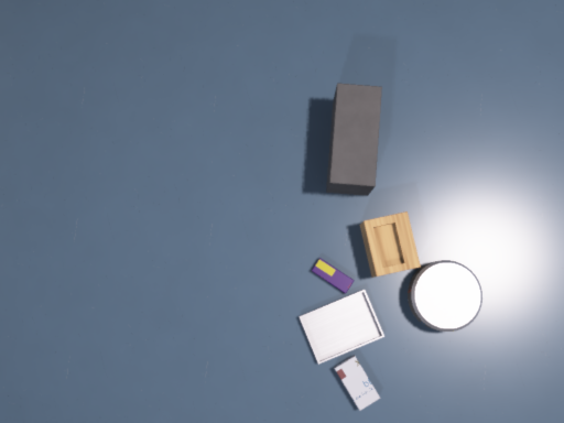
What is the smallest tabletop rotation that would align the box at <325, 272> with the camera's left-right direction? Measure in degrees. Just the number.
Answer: 34
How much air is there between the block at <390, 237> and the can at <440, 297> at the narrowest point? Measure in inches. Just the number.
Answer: 0.2
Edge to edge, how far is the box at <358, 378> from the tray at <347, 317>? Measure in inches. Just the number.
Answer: 0.3
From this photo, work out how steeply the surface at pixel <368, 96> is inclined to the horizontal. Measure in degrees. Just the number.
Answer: 0
